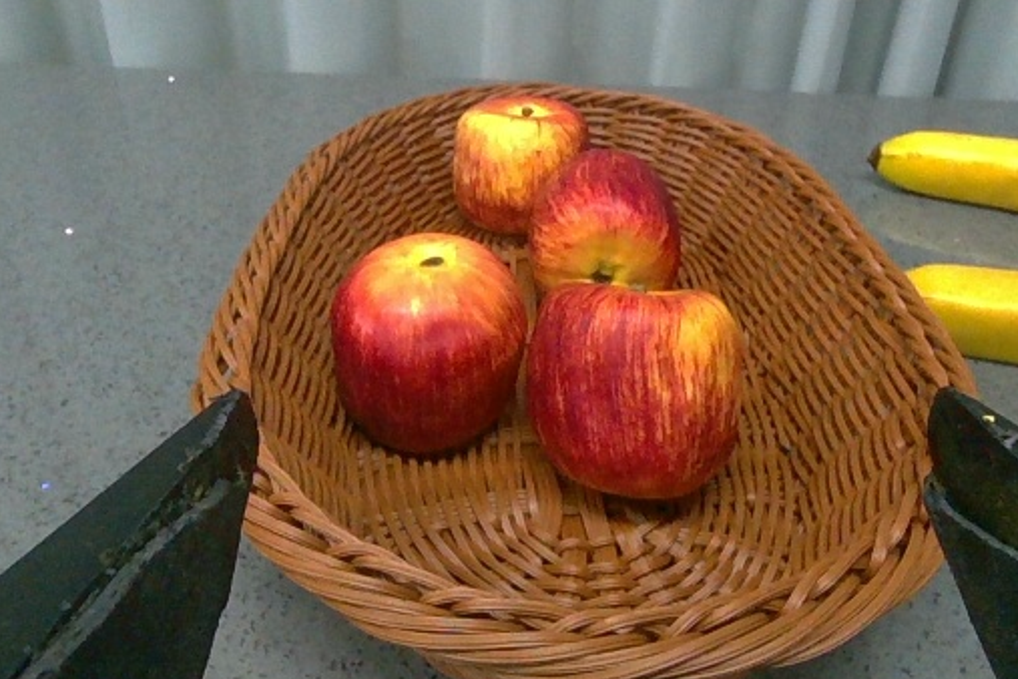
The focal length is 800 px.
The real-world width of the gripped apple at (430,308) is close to 6 centimetres.
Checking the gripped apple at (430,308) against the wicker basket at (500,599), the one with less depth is the wicker basket.
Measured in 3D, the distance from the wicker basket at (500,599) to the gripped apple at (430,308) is 11 centimetres.
